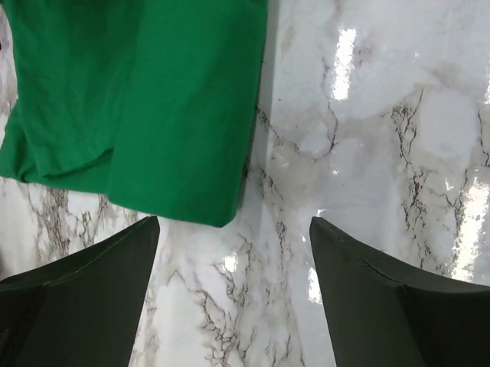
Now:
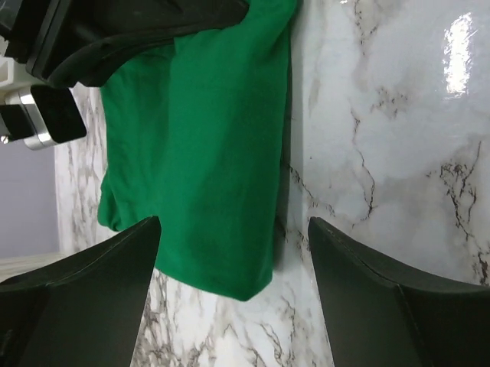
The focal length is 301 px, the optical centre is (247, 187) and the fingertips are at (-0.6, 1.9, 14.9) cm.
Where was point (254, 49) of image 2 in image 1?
out of view
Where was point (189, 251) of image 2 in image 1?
[162, 179]
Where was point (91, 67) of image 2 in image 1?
out of view
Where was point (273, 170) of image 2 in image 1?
[251, 104]
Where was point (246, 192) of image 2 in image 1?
[230, 121]
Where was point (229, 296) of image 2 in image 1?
[202, 223]
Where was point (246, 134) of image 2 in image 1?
[235, 63]
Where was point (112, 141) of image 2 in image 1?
[25, 73]
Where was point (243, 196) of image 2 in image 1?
[227, 125]
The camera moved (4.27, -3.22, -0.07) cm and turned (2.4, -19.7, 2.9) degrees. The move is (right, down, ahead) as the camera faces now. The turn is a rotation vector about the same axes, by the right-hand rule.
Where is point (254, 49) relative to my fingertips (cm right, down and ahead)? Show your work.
Match in image 1: out of view, so can't triangulate
Depth by eye ≈ 15.2 cm
Right of the camera = (x - centre x) * depth / focal length = (254 - 247) * 15.2 / 301 = 0.4 cm
Down from the camera = (y - centre y) * depth / focal length = (49 - 187) * 15.2 / 301 = -7.0 cm
Offset = (right, down, depth) - fingertips = (0.4, -7.0, 15.2) - (-0.6, 1.9, 14.9) = (1.0, -8.9, 0.3) cm
Between the fingers? no
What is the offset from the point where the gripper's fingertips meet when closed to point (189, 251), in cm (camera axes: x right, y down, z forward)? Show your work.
Match in image 1: (162, 179)
Lens distortion: small
Without the rotation = (162, 179) rotated by (-2.4, 19.7, -2.9) degrees = (268, 193)
Shift in x = 268 - 189 = 79 px
Pixels from centre = 268 - 247 = 21 px
Depth = (focal length * move right - pixels from centre * move ahead) / shift = (301 * 4.27 - 21 * (-0.07)) / 79 = (1285.27 - (-1.47)) / 79 = 1286.74 / 79 = 16.3 cm
Right of the camera = (x - centre x) * depth / focal length = (189 - 247) * 16.3 / 301 = -3.1 cm
Down from the camera = (y - centre y) * depth / focal length = (251 - 187) * 16.3 / 301 = 3.5 cm
Offset = (right, down, depth) - fingertips = (-3.1, 3.5, 16.3) - (-0.6, 1.9, 14.9) = (-2.5, 1.6, 1.4) cm
Between the fingers? no
